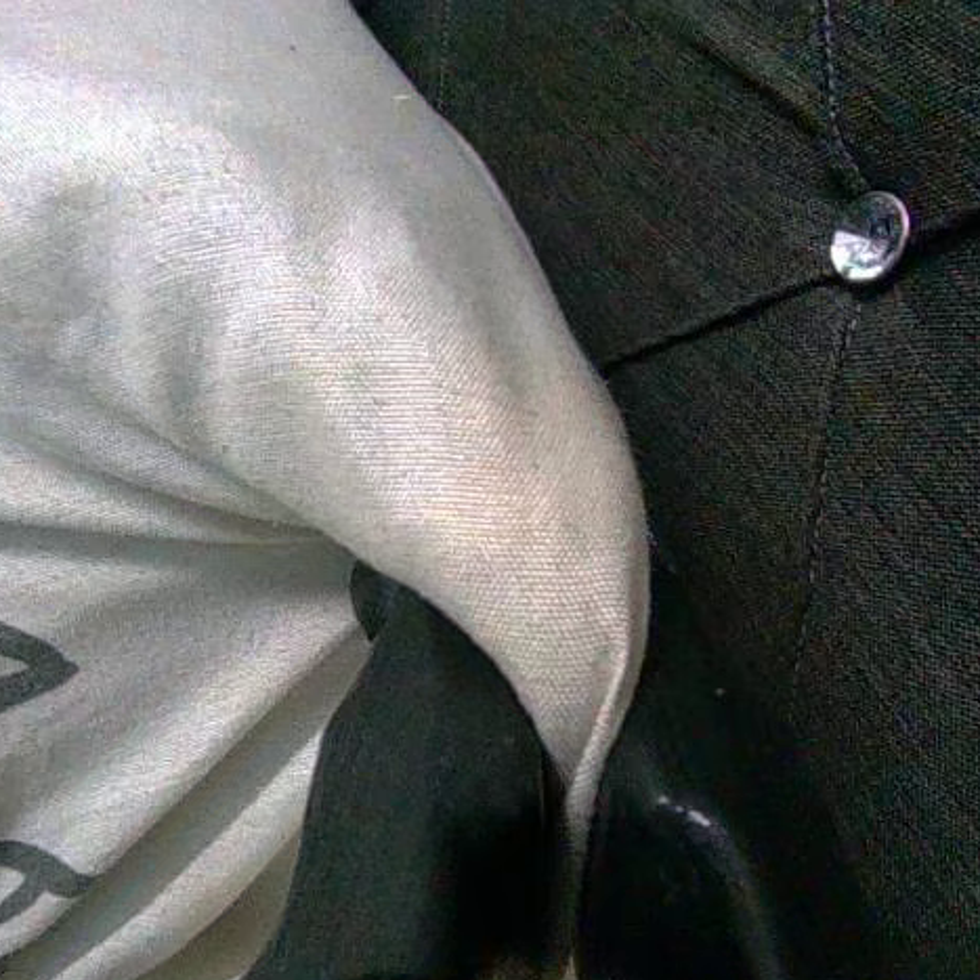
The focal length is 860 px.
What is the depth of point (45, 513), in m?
0.09
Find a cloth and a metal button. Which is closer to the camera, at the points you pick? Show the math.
Cloth: at (479, 483), depth ≈ 6.2 cm
Metal button: at (871, 236), depth ≈ 15.7 cm
Comparison: 6.2 < 15.7
Closer to the camera: cloth
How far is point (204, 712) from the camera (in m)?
0.10
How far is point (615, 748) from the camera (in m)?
0.06
